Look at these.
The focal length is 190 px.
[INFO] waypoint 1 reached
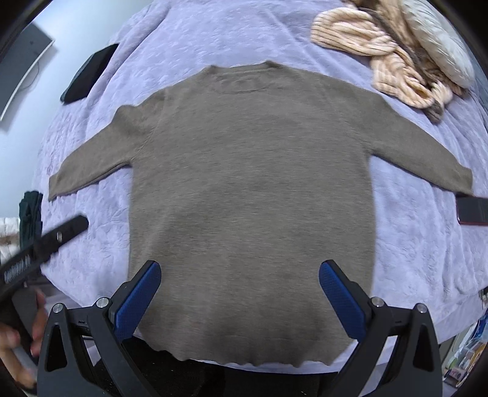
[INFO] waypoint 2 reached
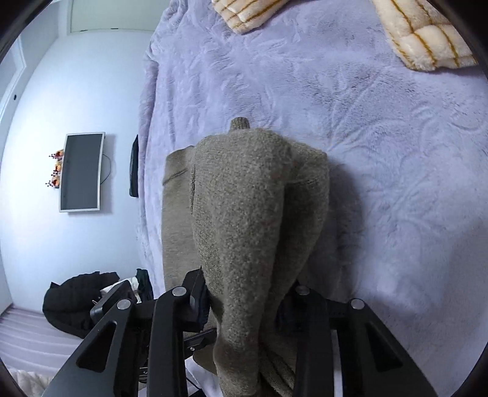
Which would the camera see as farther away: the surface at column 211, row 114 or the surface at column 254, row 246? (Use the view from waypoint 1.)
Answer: surface at column 211, row 114
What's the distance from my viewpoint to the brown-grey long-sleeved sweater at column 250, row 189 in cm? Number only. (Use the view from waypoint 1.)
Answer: 27.2
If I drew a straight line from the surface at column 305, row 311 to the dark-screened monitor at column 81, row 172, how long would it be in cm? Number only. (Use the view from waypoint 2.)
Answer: 185.3
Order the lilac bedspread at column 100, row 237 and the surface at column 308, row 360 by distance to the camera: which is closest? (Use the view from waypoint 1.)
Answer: surface at column 308, row 360
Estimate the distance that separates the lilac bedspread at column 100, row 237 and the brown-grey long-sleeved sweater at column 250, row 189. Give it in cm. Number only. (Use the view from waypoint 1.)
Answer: 30.9
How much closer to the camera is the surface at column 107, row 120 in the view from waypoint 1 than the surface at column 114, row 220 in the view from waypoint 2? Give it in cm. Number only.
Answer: 107.8
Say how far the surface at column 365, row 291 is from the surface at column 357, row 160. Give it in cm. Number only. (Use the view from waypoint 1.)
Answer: 20.6
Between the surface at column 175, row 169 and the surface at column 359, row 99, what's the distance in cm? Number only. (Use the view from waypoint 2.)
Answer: 19.7
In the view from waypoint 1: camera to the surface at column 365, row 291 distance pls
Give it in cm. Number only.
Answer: 21.5
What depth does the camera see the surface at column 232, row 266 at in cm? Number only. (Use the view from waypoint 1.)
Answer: 25.0
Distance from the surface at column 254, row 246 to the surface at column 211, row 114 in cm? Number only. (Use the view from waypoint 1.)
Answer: 23.6
